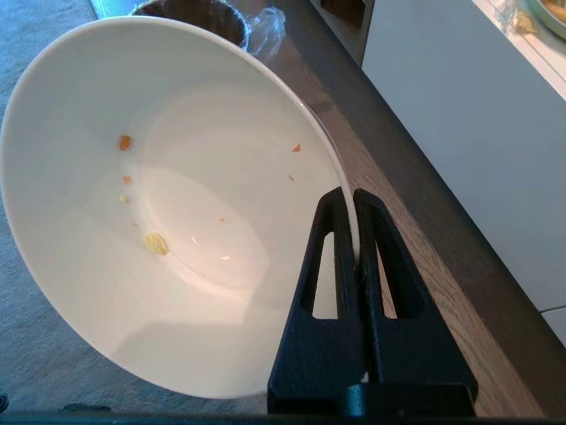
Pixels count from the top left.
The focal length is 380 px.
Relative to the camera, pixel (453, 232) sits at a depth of 75.8 centimeters.
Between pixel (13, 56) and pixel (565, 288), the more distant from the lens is pixel (13, 56).
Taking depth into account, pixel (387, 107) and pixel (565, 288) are 54.2 centimeters apart.
